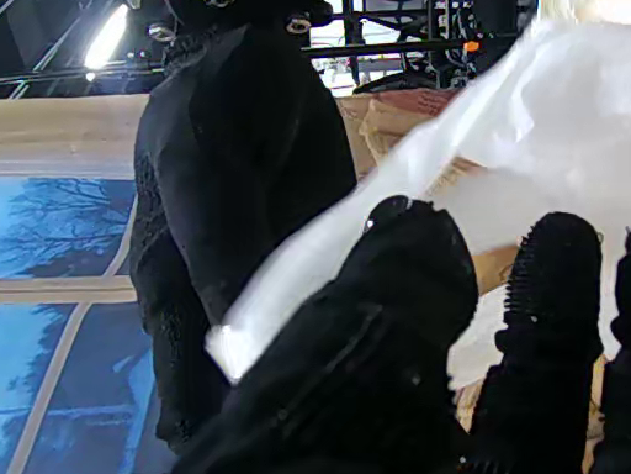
**Question:** Tell me the distance between the camera and the spot at (266, 426). Answer in cm.
**Answer:** The spot at (266, 426) sits about 6.9 cm away.

**Question:** Tell me the distance between the camera and the spot at (52, 214). Answer in cm.
**Answer:** The spot at (52, 214) sits about 98.2 cm away.

**Question:** Tell me the distance between the camera and the spot at (11, 428). Answer in cm.
**Answer:** The spot at (11, 428) sits about 63.8 cm away.

**Question:** Tell me the distance between the camera and the spot at (99, 315). Answer in cm.
**Answer:** The spot at (99, 315) sits about 76.5 cm away.

